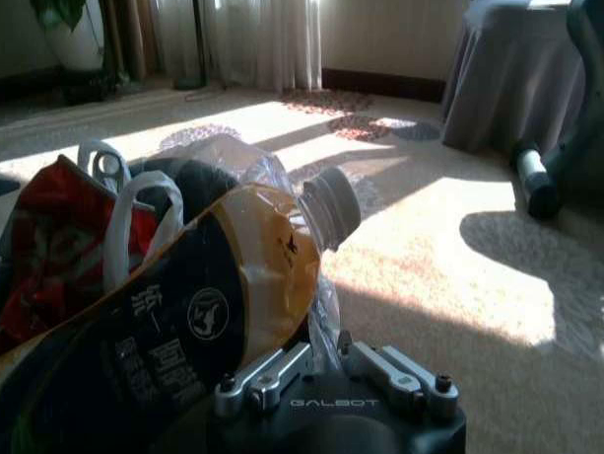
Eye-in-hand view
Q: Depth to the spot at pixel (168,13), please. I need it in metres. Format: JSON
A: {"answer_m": 2.272}
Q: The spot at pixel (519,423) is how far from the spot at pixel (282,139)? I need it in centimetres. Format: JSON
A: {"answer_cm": 114.9}
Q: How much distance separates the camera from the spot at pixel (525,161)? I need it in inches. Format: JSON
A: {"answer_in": 42.3}
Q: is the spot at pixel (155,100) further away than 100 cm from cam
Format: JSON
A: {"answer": true}
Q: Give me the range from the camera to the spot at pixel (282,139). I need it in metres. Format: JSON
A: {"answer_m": 1.430}
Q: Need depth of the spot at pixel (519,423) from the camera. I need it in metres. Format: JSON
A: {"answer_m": 0.514}
